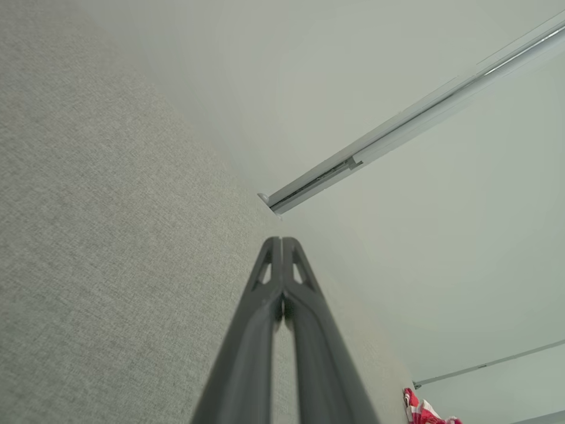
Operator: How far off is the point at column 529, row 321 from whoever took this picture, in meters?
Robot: 0.986 meters.
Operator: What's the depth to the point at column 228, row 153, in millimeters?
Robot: It's about 753 millimeters away.
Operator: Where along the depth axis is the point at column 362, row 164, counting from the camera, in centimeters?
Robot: 73.2 centimeters from the camera.
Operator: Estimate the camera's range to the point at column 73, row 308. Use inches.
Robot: Around 6.2 inches.
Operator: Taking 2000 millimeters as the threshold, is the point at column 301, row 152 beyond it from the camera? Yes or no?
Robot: No
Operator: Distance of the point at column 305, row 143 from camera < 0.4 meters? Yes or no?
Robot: No
